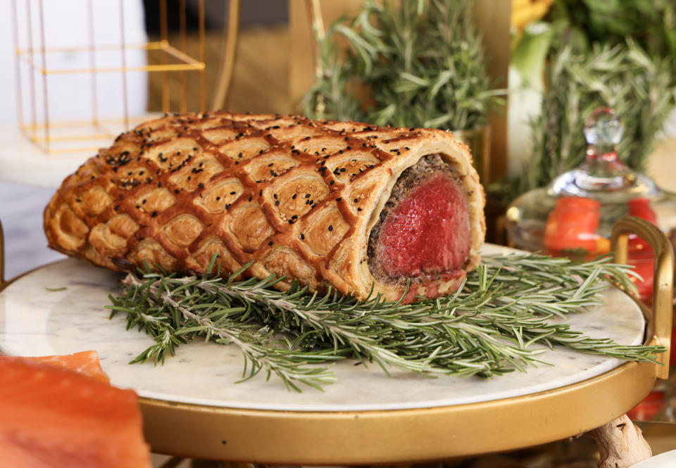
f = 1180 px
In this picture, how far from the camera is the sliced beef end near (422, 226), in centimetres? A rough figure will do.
60 cm
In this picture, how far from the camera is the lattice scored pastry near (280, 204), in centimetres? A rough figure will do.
59 cm
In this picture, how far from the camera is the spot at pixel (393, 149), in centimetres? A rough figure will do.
58 cm
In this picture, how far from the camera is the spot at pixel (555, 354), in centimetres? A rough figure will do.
55 cm
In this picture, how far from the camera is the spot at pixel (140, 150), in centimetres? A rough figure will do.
66 cm
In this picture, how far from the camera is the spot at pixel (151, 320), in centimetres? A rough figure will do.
57 cm
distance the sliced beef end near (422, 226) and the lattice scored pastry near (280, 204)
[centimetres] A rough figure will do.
7 cm
